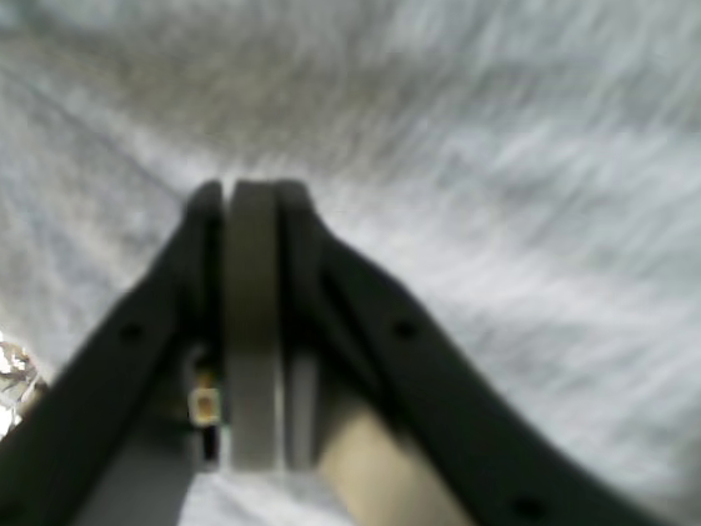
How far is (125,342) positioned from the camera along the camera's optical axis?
0.262 ft

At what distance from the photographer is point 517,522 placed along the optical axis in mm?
59

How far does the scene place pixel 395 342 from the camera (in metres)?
0.082

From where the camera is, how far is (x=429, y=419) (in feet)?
0.231

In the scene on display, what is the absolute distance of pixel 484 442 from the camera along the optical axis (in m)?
0.068

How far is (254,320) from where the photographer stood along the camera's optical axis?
9.3 cm

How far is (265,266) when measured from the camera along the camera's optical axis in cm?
9.5

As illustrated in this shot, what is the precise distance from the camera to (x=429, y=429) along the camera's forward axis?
69mm

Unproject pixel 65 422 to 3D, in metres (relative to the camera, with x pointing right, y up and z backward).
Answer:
(-0.029, -0.016, -0.066)

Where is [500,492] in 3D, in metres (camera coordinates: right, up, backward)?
(0.013, -0.020, -0.062)

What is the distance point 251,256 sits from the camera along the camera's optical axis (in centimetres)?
9.5
